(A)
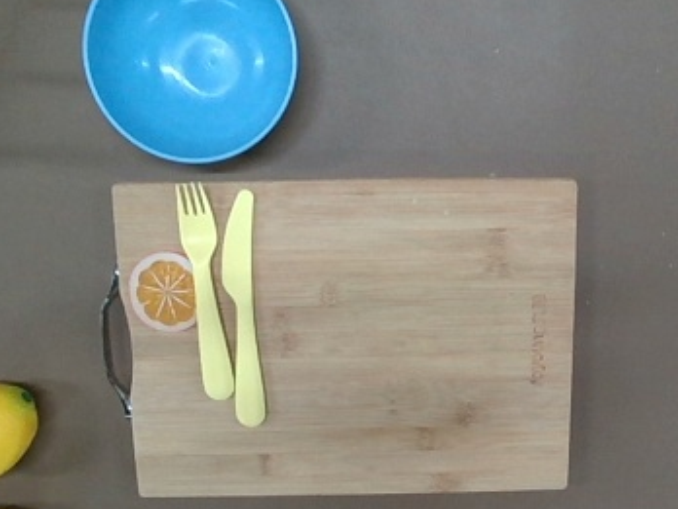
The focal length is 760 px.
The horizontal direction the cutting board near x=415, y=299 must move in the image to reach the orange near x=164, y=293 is left.
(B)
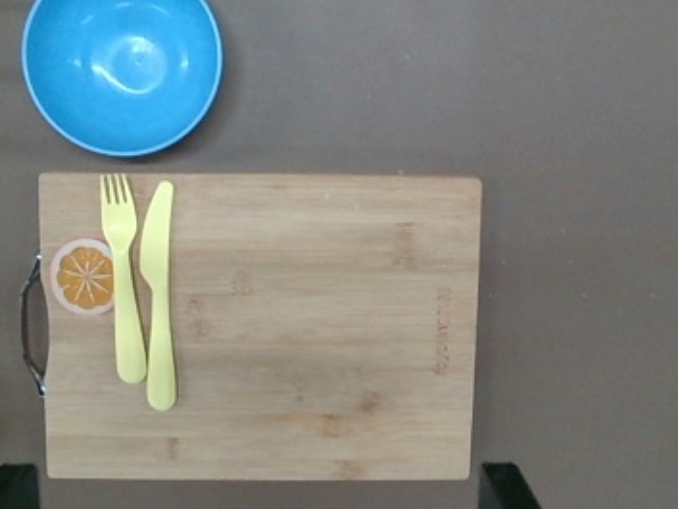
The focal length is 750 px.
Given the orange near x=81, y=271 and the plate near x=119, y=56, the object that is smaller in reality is the orange.
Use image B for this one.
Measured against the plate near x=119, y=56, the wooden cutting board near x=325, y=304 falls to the right in the image.
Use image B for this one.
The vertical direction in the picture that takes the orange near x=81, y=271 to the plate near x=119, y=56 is up.
